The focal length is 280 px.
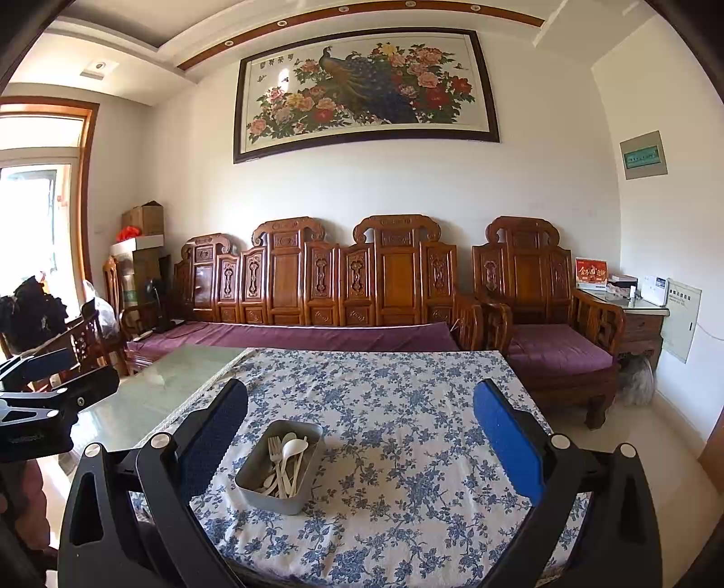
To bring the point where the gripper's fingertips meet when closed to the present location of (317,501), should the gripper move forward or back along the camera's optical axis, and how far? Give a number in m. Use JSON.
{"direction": "forward", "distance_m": 0.271}

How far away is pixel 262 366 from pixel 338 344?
51.5cm

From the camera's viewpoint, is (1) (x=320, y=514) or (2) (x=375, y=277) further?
(2) (x=375, y=277)

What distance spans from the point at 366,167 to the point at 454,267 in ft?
2.691

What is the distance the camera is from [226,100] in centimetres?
157.8

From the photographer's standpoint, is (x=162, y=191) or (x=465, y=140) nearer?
(x=465, y=140)

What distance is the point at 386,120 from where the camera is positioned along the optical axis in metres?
1.475

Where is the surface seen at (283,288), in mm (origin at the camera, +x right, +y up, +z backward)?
(-491, 106, -1749)

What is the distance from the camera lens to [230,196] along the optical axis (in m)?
1.776

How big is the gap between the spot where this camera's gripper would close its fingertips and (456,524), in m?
0.405

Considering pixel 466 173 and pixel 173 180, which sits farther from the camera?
pixel 173 180

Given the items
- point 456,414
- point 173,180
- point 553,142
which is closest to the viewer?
point 456,414

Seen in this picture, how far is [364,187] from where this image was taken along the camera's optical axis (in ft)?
5.335

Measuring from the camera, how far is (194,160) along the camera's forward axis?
1.744m

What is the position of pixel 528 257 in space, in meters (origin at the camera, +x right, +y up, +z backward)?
(1.030, 0.292, -1.468)

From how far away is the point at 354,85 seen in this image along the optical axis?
1.427 metres

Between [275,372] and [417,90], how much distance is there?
1.805 m

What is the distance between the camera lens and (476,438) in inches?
20.81

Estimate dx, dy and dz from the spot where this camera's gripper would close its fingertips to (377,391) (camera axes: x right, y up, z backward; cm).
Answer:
(4.6, -20.7, -63.6)

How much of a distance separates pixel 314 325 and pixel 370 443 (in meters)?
1.183

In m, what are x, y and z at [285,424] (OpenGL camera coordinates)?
(-0.164, -0.260, -0.557)

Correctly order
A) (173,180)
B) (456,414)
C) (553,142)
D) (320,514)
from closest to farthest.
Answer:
(320,514), (456,414), (553,142), (173,180)

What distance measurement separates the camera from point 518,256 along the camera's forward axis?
1.482m

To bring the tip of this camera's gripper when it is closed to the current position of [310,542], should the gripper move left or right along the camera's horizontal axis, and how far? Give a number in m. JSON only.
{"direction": "left", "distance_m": 0.079}

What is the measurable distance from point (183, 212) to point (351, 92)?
1.589 metres

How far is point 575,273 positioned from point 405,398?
1542 millimetres

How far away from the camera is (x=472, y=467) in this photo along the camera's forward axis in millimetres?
448
